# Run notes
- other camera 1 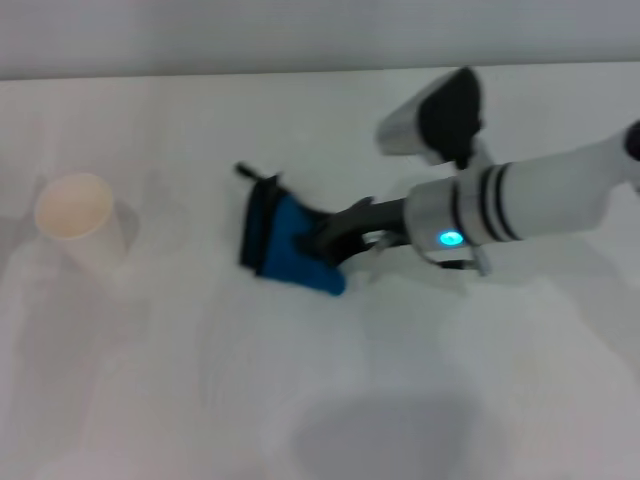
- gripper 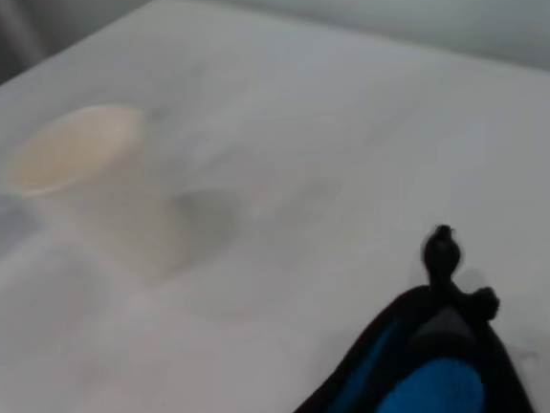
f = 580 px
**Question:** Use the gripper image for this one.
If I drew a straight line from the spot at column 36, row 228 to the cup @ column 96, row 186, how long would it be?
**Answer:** 15.9 centimeters or so.

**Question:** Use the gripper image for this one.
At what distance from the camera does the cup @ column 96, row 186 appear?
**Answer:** The depth is 25.9 centimeters.

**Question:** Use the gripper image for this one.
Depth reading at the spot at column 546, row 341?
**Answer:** That's 23.2 centimeters.

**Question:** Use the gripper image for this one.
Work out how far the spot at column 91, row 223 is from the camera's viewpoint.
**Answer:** Depth: 27.4 centimeters.

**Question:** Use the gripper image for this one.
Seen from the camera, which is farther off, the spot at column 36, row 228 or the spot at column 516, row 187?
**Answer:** The spot at column 36, row 228, by depth.

